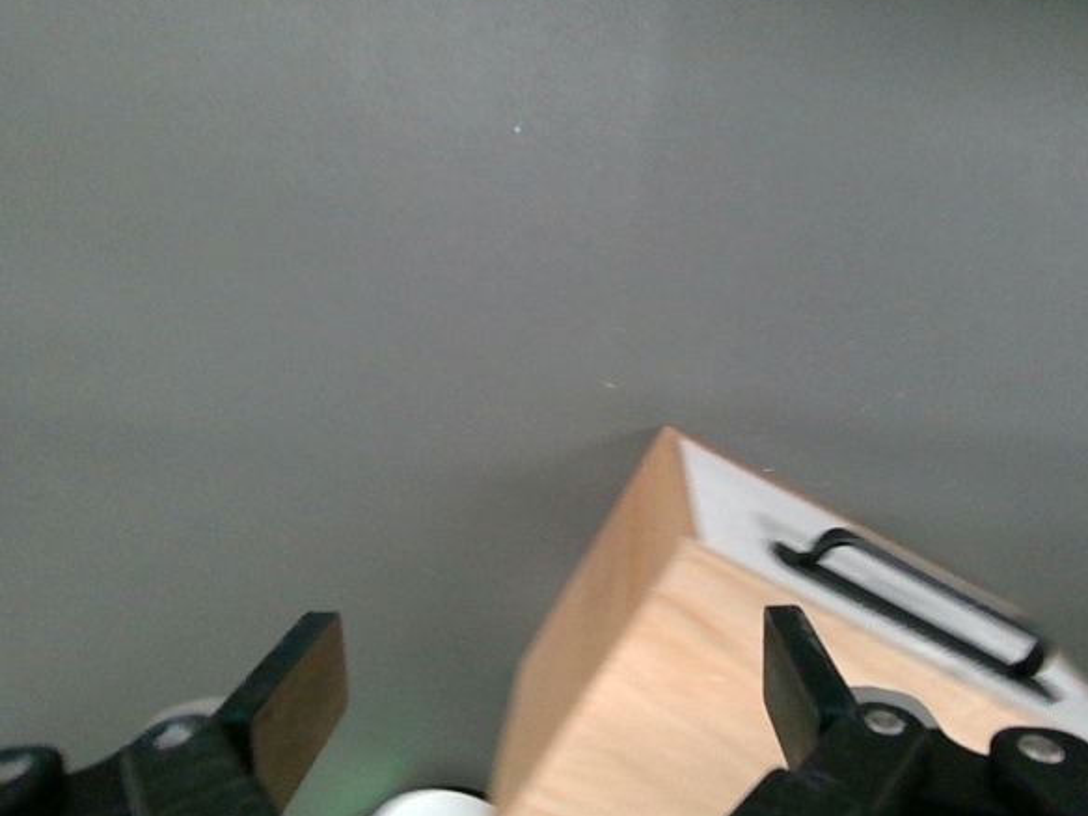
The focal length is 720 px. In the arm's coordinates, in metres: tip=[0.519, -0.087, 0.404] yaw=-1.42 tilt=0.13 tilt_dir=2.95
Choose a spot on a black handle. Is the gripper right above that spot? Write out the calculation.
Black handle: pixel (1020, 671)
Spot straight below the gripper: (612, 349)
Offset right in the image ≈ 0.259 m
Offset up in the image ≈ -0.184 m
Image right, in the arm's axes = (cos(yaw), sin(yaw)) = (cos(-1.42), sin(-1.42)) = (0.150, -0.989)
Image up, in the arm's axes = (-sin(yaw), cos(yaw)) = (0.989, 0.150)
Move = offset right × image right + offset up × image up = 0.259 × (0.150, -0.989) + (-0.184) × (0.989, 0.150) = (-0.143, -0.284) m
New position = tip + move = (0.519, -0.087) + (-0.143, -0.284) = (0.376, -0.371) m
Length of the move = √((-0.143)² + (-0.284)²) = 0.318 m
Lined up (within 0.02 m)? 0.318 ≥ 0.02, so no
